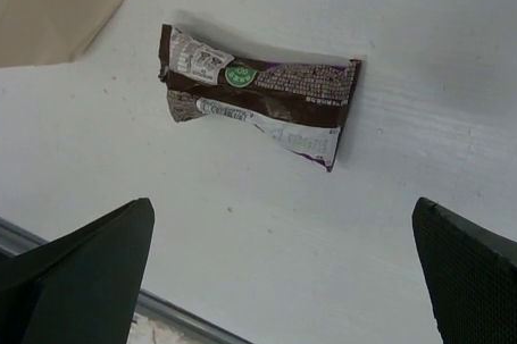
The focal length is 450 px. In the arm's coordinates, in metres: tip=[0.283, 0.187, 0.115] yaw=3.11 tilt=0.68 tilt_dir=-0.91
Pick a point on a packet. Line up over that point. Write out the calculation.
Packet: pixel (295, 102)
Where the gripper would land: (371, 113)
Gap right in the image ≈ -0.031 m
Gap up in the image ≈ 0.009 m
Image right, in the arm's axes = (cos(yaw), sin(yaw)) = (cos(3.11), sin(3.11)) = (-1.000, 0.032)
Image up, in the arm's axes = (-sin(yaw), cos(yaw)) = (-0.032, -1.000)
Move = gap right × image right + gap up × image up = -0.031 × (-1.000, 0.032) + 0.009 × (-0.032, -1.000) = (0.031, -0.010) m
New position = tip + move = (0.283, 0.187) + (0.031, -0.010) = (0.314, 0.177) m
Distance to move = √(0.031² + (-0.010)²) = 0.033 m
Lined up before the move (within 0.02 m)? 0.033 ≥ 0.02, so no
